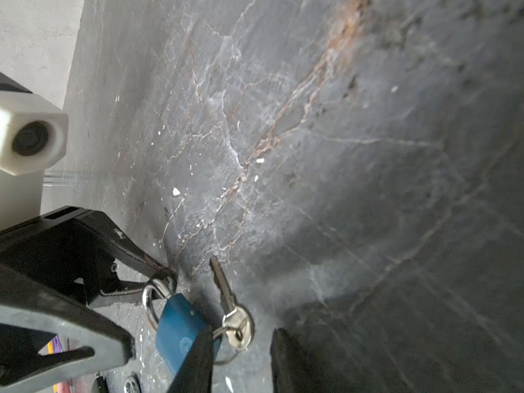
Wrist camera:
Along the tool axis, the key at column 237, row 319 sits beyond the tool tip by 1.7 centimetres.
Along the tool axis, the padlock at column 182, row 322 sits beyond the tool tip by 2.4 centimetres.
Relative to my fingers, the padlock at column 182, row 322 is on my left.
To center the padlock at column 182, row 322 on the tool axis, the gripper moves 3.0 centimetres to the left and 2.2 centimetres down.
